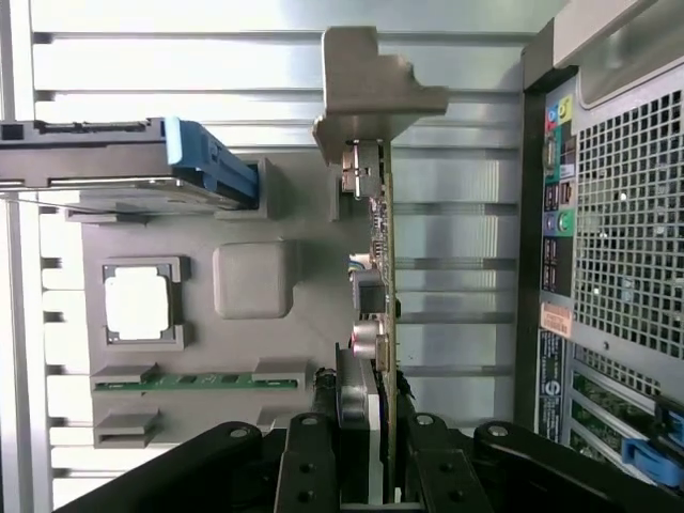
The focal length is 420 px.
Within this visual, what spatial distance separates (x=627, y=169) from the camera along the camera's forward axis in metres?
0.20

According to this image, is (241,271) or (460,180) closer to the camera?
(241,271)

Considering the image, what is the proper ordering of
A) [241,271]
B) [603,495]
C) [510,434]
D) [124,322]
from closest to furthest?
[603,495] → [510,434] → [241,271] → [124,322]

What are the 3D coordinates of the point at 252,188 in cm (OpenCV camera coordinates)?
(-5.3, -4.4, 25.2)

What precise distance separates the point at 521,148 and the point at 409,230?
3.71 inches

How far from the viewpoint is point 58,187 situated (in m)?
0.15

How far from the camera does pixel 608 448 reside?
0.24 metres

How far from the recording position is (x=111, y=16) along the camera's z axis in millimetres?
296

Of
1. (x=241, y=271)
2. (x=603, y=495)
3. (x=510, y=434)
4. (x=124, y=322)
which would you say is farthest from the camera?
(x=124, y=322)

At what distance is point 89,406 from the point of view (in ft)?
1.03

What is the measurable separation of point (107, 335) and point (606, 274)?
0.31m

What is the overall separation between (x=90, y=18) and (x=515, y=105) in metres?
0.31

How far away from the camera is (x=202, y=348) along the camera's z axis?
0.30 metres

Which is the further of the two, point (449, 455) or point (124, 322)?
point (124, 322)

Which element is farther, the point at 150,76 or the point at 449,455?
the point at 150,76

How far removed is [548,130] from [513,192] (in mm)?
47

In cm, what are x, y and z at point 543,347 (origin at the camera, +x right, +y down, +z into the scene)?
(14.2, 6.1, 29.3)

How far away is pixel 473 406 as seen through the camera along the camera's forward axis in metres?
0.31

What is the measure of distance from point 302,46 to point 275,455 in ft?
0.92

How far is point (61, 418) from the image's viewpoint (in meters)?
0.32

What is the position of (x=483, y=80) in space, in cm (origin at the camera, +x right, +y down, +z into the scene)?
(10.1, -12.8, 29.6)

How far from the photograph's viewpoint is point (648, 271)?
0.19 m

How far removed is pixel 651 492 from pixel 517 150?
263 millimetres
